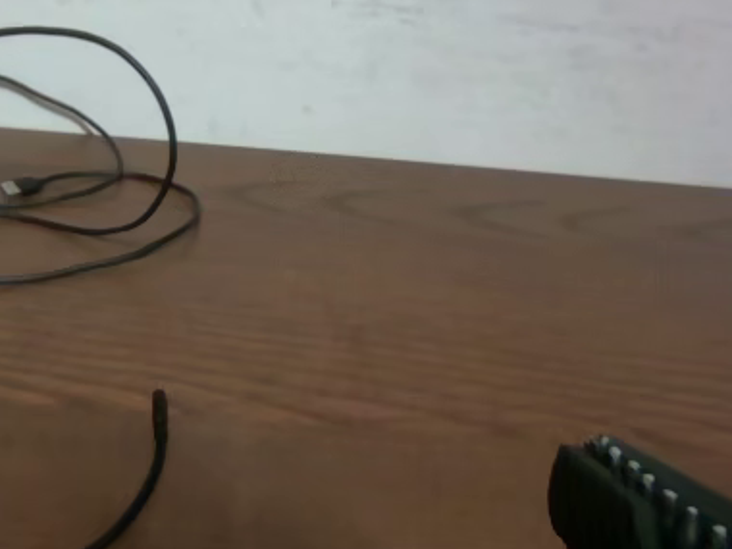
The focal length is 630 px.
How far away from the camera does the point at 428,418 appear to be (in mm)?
341

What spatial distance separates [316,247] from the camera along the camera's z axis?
1.529ft

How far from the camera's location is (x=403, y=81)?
58.2 centimetres

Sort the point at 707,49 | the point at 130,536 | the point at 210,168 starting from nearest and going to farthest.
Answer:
the point at 130,536, the point at 210,168, the point at 707,49

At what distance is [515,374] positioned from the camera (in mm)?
384

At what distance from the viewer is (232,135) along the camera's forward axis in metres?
0.59

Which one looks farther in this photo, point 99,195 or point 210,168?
point 210,168

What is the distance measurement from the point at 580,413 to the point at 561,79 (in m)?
0.35

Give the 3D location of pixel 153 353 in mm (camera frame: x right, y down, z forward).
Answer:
(-122, 45, 345)

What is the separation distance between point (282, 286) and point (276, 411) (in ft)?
0.37

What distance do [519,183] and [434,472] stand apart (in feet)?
1.22

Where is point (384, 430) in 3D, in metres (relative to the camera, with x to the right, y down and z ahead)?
(0.008, 0.080, 0.329)

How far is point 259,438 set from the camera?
31.0 cm

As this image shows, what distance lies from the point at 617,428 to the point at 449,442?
96 millimetres

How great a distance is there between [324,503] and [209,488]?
0.05 metres

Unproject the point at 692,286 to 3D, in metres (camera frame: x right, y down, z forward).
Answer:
(0.239, 0.008, 0.505)

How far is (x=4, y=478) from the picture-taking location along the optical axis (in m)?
0.26

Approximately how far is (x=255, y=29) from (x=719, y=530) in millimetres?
545

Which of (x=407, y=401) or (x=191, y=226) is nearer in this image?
(x=407, y=401)

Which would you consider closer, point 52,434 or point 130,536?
point 130,536

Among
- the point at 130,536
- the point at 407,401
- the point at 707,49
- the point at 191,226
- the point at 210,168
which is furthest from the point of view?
the point at 707,49

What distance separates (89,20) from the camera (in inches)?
20.44

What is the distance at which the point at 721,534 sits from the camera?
72 mm
